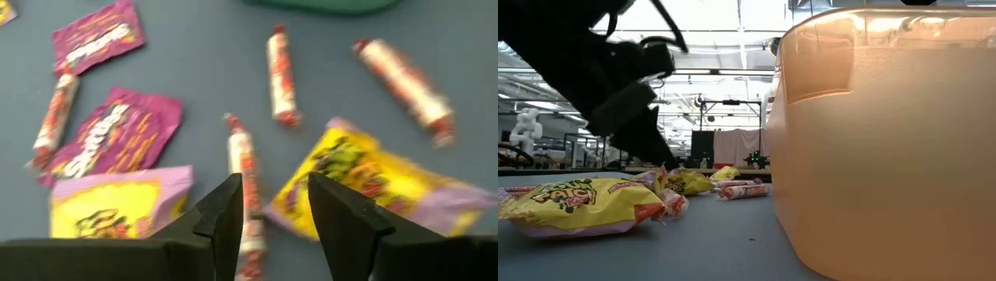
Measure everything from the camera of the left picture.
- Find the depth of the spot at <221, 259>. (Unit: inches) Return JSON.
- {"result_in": 2.6}
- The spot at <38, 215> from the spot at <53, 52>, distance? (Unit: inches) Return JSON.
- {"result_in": 6.2}
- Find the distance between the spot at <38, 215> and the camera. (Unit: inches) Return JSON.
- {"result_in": 6.0}
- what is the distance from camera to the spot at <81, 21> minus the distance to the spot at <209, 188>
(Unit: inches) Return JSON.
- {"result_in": 3.9}
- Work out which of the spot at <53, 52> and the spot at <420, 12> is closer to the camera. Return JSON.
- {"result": "spot at <420, 12>"}
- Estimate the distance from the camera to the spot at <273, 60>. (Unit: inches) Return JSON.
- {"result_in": 6.7}
